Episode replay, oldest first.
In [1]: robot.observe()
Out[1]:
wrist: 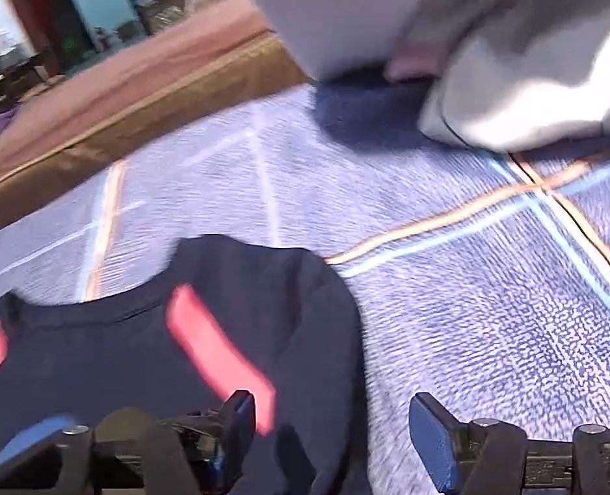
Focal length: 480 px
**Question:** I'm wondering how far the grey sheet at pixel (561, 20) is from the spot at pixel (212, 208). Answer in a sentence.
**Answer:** The Euclidean distance from the spot at pixel (212, 208) to the grey sheet at pixel (561, 20) measures 0.281 meters.

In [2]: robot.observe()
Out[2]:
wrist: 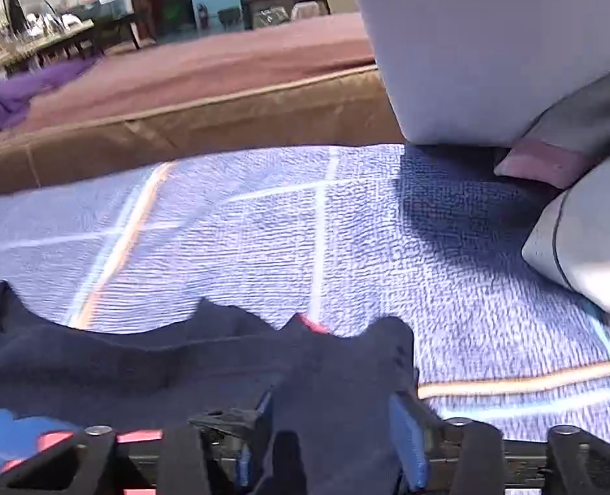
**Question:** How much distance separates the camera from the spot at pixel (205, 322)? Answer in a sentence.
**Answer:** The photo places the spot at pixel (205, 322) at a depth of 0.252 meters.

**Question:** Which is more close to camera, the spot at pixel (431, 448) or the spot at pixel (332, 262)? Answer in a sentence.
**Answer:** Comparing the spot at pixel (431, 448) and the spot at pixel (332, 262), the smaller distance from the camera belongs to the spot at pixel (431, 448).

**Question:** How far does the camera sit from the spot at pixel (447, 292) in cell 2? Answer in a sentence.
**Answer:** The depth of the spot at pixel (447, 292) in cell 2 is 0.254 meters.

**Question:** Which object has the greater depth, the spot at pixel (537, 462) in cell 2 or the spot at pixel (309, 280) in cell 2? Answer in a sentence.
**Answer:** Comparing the spot at pixel (309, 280) in cell 2 and the spot at pixel (537, 462) in cell 2, the more distant object is the spot at pixel (309, 280) in cell 2.

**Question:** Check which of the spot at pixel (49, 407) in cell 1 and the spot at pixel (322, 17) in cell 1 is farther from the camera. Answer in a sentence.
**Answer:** Checking the spot at pixel (49, 407) in cell 1 against the spot at pixel (322, 17) in cell 1, the farther from the camera turns out to be the spot at pixel (322, 17) in cell 1.

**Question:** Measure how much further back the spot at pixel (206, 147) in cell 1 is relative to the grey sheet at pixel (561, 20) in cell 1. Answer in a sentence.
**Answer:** The spot at pixel (206, 147) in cell 1 is farther from the camera than the grey sheet at pixel (561, 20) in cell 1 by 0.144 meters.

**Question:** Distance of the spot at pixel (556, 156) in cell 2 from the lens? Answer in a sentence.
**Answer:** Looking through the camera, the spot at pixel (556, 156) in cell 2 is about 0.273 meters away.

